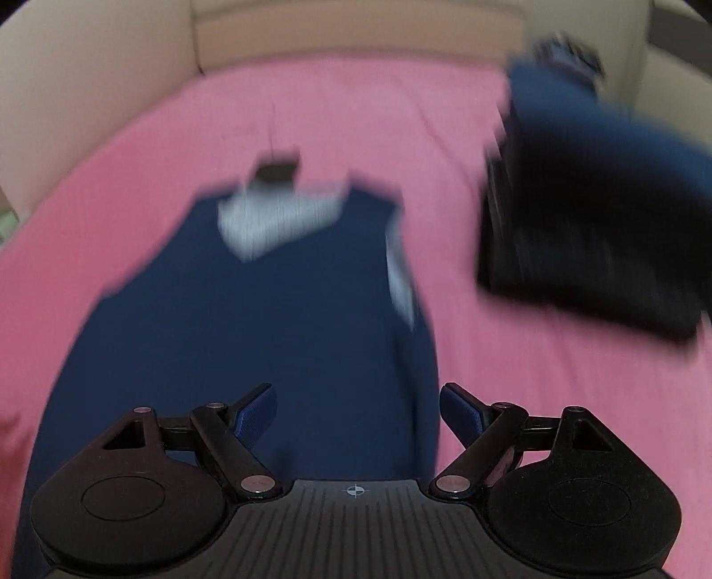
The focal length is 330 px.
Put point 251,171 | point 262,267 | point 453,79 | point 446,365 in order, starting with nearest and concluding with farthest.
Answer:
point 446,365, point 262,267, point 251,171, point 453,79

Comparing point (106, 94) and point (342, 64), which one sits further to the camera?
point (342, 64)

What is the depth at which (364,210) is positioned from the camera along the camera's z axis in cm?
44.2

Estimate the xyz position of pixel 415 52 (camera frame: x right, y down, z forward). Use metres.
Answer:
(0.284, -1.125, 1.127)

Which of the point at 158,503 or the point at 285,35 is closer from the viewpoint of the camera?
the point at 158,503

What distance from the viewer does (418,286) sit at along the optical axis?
35.9 cm

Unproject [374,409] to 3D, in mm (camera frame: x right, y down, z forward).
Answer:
(20, 88, 277)

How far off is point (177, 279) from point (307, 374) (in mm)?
222

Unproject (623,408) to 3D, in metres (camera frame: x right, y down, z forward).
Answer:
(0.287, 0.106, 0.249)

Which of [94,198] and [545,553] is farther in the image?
[94,198]

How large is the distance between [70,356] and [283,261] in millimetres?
319

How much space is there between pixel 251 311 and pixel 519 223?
0.953 ft

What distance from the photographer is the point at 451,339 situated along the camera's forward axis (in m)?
0.317

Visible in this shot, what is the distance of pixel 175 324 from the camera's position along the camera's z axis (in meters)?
0.341

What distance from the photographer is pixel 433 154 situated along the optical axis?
0.545 meters

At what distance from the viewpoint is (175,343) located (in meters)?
0.325

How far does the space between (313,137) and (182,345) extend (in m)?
0.485

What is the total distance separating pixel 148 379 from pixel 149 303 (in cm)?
11.1

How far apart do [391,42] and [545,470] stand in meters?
1.604

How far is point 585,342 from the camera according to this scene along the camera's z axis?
11.85 inches

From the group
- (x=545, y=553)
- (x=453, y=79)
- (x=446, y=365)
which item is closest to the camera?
(x=545, y=553)

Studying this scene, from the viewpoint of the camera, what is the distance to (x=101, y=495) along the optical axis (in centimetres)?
4.3

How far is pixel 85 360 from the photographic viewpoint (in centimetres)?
31.1
